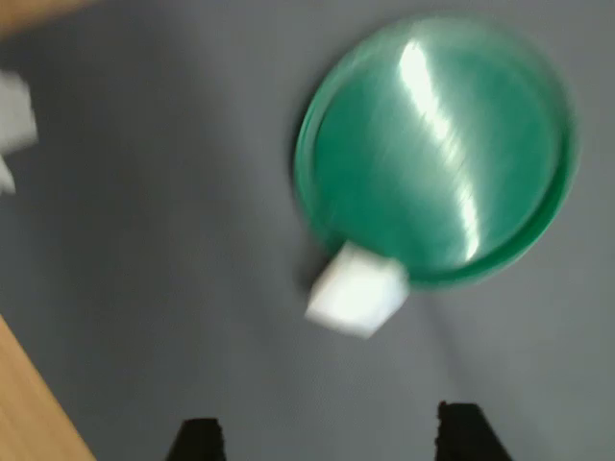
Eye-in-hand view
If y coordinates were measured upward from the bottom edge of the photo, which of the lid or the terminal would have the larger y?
the lid
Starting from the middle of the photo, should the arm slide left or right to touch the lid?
right
